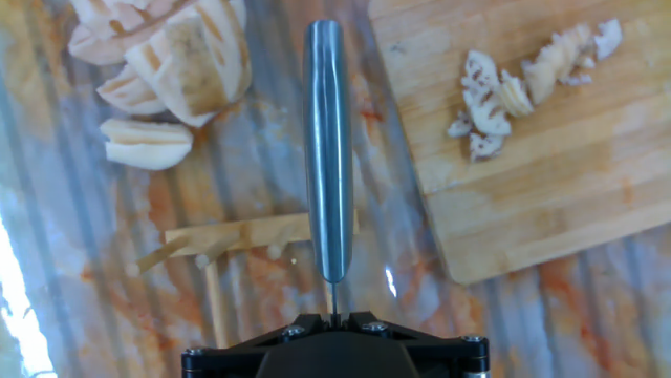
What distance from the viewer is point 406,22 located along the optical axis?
14.60 inches

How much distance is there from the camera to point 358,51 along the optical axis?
15.34 inches

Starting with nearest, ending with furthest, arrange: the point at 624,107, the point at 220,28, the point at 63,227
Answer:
the point at 220,28, the point at 624,107, the point at 63,227

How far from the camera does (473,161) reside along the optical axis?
377 mm

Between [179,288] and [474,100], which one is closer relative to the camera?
[474,100]

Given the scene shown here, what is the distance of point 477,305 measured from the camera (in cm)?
40.1

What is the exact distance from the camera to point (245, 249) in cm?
39.9

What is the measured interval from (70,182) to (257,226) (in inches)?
6.38

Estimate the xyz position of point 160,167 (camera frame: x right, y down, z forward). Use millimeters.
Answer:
(-143, -23, 380)

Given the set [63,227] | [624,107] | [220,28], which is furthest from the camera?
[63,227]

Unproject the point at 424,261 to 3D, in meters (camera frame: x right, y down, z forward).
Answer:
(0.071, 0.056, 0.400)

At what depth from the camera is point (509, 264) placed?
0.38m

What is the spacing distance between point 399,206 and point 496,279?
0.10m

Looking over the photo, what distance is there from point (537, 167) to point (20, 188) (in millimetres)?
427

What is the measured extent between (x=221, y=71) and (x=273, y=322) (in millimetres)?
208

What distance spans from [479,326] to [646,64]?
0.25 metres

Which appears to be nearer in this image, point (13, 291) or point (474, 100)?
point (474, 100)

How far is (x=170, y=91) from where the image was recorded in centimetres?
34.8

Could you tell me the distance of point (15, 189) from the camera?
0.40m

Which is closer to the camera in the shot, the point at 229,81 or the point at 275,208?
the point at 229,81

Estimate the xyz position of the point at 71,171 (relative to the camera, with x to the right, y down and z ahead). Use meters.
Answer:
(-0.224, -0.020, 0.398)

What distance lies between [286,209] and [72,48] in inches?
7.99

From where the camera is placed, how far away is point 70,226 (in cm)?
40.1
